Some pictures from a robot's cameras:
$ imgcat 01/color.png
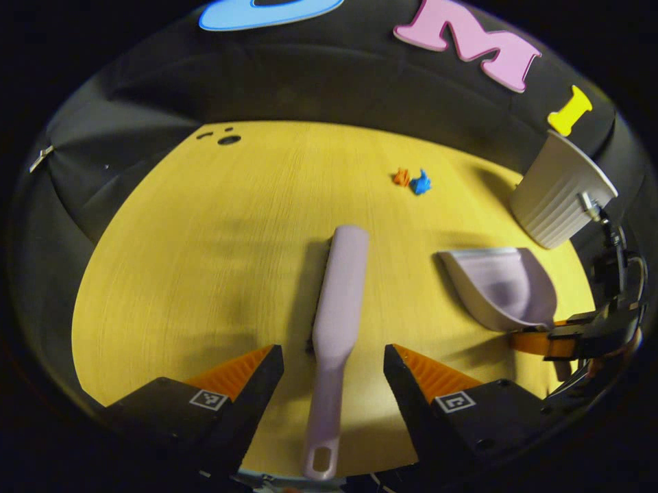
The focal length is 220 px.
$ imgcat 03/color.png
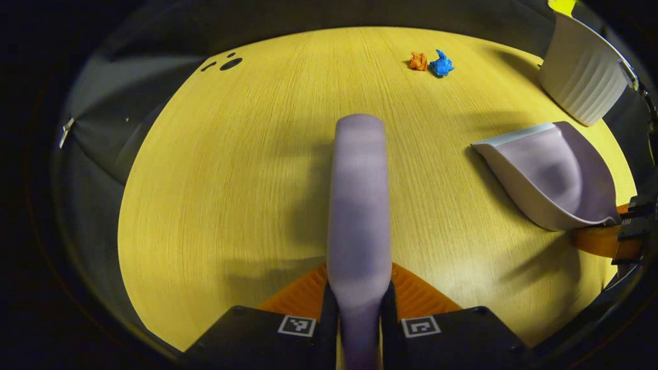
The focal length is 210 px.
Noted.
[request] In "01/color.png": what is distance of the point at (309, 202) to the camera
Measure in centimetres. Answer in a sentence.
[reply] From the lens, the point at (309, 202) is about 30.2 cm away.
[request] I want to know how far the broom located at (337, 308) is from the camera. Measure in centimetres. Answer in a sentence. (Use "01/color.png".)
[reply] Looking through the camera, the broom located at (337, 308) is about 15.9 cm away.
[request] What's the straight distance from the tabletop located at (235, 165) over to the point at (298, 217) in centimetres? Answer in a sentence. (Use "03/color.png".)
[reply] Measured in 3D, the distance from the tabletop located at (235, 165) to the point at (298, 217) is 9.7 cm.
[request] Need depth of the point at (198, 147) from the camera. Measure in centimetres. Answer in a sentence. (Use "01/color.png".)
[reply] Looking through the camera, the point at (198, 147) is about 37.4 cm away.
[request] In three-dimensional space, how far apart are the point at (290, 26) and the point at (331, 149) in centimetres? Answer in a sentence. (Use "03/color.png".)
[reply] Taking depth into account, the point at (290, 26) and the point at (331, 149) are 42.9 cm apart.
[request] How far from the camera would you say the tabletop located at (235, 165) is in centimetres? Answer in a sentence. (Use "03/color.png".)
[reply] The tabletop located at (235, 165) appears at a camera distance of 20.1 cm.
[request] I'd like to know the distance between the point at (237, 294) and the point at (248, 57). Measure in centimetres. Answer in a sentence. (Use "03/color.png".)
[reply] The distance separating the point at (237, 294) and the point at (248, 57) is roughly 46.0 cm.
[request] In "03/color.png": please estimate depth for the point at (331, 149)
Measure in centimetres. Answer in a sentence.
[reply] From where the picture was taken, the point at (331, 149) is about 19.3 cm away.
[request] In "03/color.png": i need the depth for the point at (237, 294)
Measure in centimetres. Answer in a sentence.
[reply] Looking through the camera, the point at (237, 294) is about 14.0 cm away.
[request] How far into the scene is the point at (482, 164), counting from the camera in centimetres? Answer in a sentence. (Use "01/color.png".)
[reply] The point at (482, 164) appears at a camera distance of 51.1 cm.
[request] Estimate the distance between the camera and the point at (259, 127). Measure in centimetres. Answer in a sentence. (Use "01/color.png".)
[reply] The distance between the lens and the point at (259, 127) is 44.8 cm.
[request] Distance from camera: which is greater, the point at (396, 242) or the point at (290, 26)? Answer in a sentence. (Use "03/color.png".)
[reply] Between the point at (396, 242) and the point at (290, 26), the more distant from the lens is the point at (290, 26).
